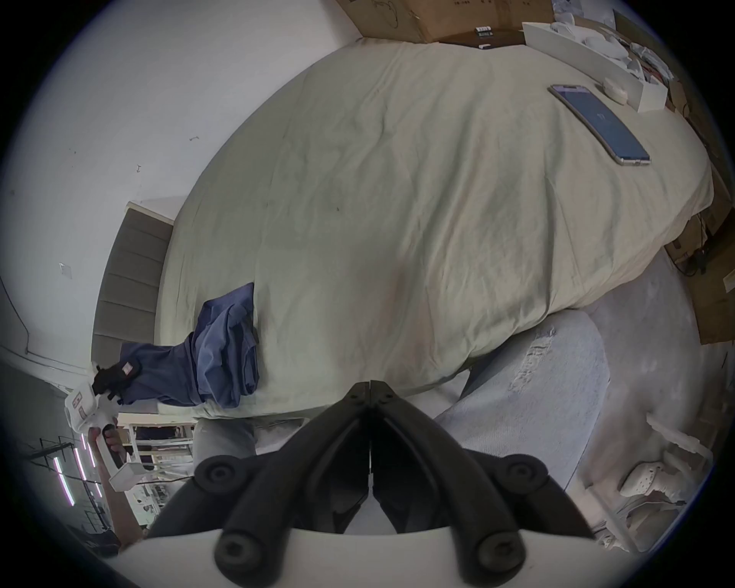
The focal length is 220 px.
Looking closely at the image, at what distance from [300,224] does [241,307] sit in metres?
0.141

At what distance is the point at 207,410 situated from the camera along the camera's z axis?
0.297m

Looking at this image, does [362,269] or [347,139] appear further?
[347,139]

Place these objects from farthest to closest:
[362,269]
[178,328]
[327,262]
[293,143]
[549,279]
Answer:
[178,328] → [293,143] → [327,262] → [362,269] → [549,279]

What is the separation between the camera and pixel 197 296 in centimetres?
39.6

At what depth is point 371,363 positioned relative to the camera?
0.590 feet

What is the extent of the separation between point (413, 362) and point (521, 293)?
100mm

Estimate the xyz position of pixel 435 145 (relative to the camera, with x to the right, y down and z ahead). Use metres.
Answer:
(0.074, -0.163, 0.195)

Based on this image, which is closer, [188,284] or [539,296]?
[539,296]

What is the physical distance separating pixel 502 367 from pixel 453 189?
0.520 ft

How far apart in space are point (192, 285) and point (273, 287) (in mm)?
364

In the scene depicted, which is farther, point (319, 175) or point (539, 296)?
point (319, 175)

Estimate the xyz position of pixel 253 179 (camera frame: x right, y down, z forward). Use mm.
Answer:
(-246, -248, 385)

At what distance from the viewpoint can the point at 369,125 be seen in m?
0.253

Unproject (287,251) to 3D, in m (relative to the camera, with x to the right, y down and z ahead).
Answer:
(-0.102, -0.055, 0.261)

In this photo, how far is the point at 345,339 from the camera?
7.73 inches

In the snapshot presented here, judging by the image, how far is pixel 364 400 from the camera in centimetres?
8.7

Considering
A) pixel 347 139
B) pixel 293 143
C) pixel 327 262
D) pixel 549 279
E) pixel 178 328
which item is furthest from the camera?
pixel 178 328

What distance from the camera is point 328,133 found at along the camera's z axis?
29.5cm

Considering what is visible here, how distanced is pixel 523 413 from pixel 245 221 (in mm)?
458

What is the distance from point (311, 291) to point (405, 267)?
10.4cm

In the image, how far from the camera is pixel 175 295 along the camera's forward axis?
20.60 inches

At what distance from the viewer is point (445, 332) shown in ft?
0.519
